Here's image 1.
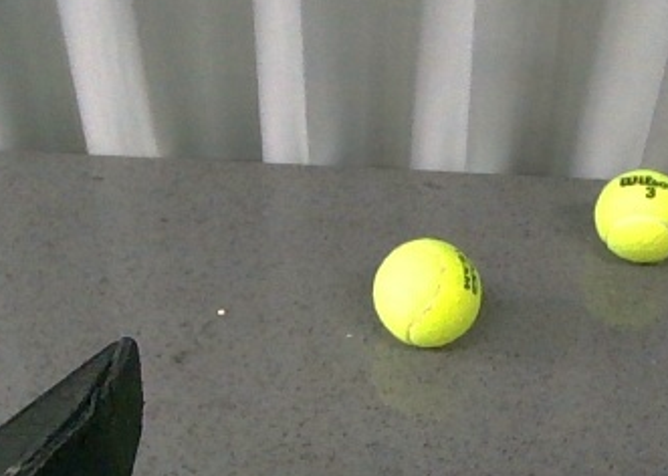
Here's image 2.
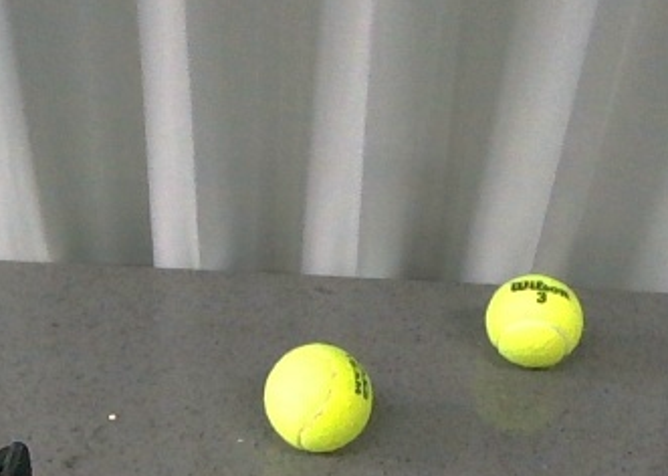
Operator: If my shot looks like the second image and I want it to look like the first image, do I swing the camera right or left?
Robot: Left
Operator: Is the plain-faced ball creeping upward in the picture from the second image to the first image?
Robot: Yes
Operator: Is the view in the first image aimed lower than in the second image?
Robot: Yes
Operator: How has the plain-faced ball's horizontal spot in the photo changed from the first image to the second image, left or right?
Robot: Left
